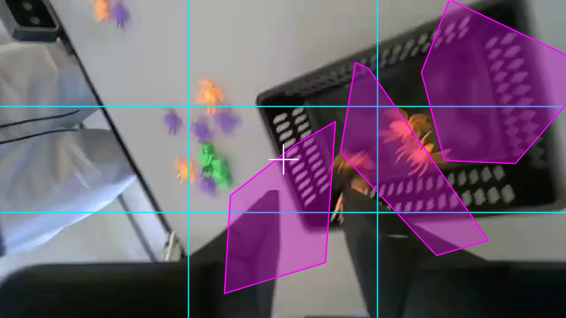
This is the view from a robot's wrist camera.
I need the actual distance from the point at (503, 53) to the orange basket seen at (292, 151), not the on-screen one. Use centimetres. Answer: 14.2 cm.
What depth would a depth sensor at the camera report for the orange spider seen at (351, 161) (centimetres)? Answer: 23.4 cm.
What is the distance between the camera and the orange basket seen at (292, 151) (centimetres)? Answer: 22.0 cm.
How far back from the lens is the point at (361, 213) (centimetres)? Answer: 8.6 cm.
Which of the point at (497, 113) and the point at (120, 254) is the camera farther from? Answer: The point at (120, 254).
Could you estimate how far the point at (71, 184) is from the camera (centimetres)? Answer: 64.0 cm.
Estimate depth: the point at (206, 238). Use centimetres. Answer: 35.7 cm.
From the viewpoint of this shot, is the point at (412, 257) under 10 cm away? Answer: Yes.
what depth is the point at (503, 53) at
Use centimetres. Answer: 16.1 cm.
